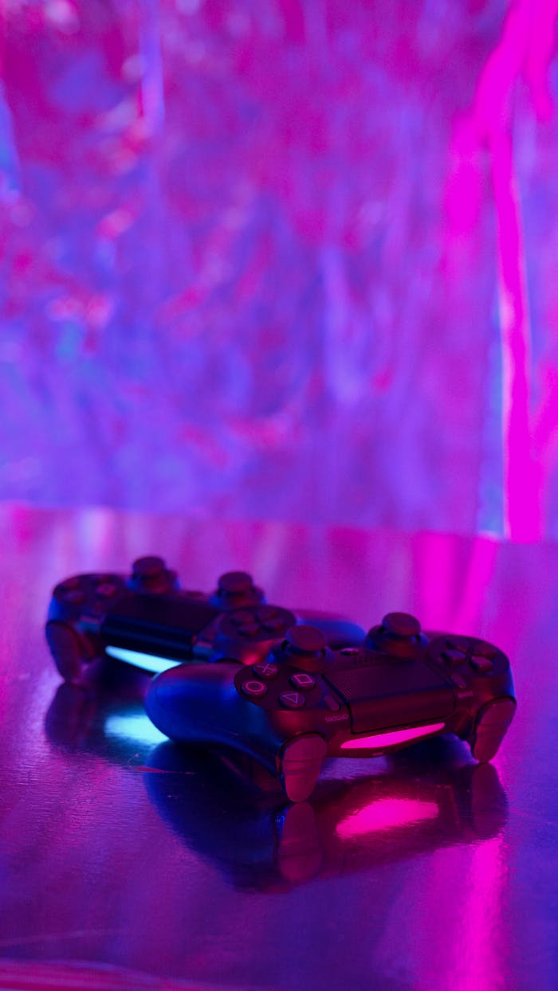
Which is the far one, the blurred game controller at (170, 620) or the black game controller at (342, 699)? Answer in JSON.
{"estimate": "blurred game controller"}
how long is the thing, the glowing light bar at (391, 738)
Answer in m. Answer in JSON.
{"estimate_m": 0.042}
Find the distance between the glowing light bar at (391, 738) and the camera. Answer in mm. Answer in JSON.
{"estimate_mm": 554}
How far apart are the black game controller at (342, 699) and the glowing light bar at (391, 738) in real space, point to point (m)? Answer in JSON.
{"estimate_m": 0.027}
